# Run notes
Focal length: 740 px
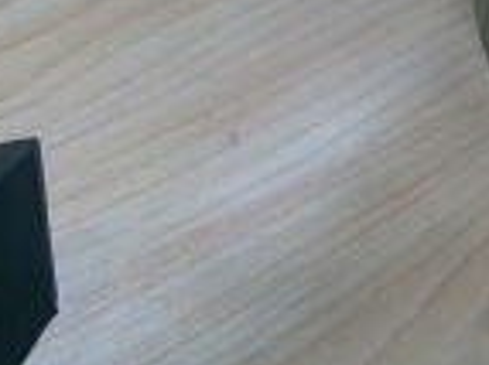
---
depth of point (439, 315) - 5.1in
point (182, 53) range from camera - 6.6in
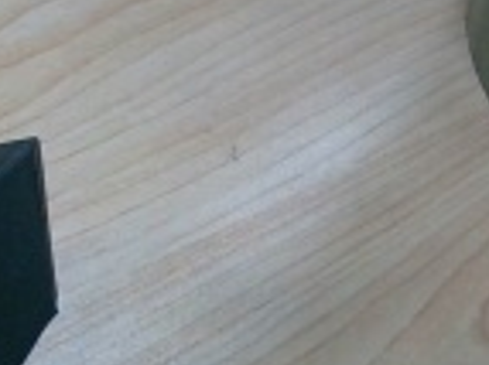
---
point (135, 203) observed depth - 5.9in
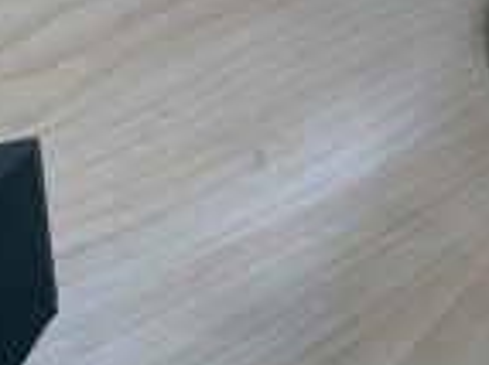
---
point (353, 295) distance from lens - 5.6in
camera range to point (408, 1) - 7.9in
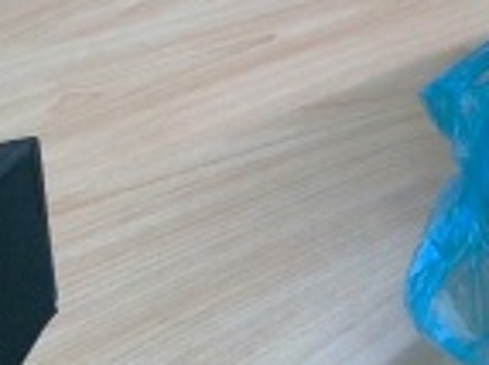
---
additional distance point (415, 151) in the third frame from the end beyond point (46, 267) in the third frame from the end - 2.5in
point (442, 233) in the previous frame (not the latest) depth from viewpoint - 6.0in
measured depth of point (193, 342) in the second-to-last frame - 5.3in
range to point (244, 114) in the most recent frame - 12.3in
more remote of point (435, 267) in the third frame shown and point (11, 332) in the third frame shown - Point (435, 267) in the third frame shown
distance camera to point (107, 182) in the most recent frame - 10.9in
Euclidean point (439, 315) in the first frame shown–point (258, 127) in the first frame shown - 2.1in
